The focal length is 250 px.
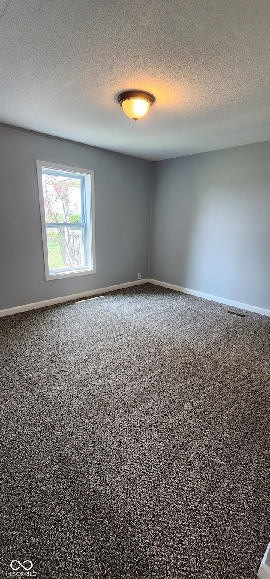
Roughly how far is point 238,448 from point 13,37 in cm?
283

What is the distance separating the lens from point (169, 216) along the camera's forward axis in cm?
462

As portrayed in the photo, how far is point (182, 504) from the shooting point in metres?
1.25

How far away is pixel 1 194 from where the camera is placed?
10.0 ft

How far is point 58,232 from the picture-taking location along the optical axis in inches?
149

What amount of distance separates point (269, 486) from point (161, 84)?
276cm

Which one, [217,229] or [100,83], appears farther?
[217,229]

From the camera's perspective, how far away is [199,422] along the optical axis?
5.75 feet

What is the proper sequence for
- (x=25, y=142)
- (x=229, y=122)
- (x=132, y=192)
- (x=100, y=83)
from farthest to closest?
1. (x=132, y=192)
2. (x=25, y=142)
3. (x=229, y=122)
4. (x=100, y=83)

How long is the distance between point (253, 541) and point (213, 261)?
352 cm

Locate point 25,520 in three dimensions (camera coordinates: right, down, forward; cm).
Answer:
(-52, 109, 116)

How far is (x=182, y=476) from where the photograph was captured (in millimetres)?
1387

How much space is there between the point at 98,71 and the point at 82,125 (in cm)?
117

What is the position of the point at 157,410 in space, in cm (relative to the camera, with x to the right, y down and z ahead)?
(17, 91, 185)

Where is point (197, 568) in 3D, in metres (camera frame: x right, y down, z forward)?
(0.26, 1.16, 1.02)

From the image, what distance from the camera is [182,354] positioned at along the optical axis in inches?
102

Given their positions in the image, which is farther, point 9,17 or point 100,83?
point 100,83

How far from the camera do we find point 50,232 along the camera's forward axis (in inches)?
146

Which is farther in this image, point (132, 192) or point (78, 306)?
point (132, 192)

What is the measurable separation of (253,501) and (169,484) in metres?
0.44

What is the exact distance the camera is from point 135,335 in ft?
9.69

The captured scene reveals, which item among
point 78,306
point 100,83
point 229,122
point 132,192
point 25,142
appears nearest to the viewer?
point 100,83

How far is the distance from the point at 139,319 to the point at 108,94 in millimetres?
2467
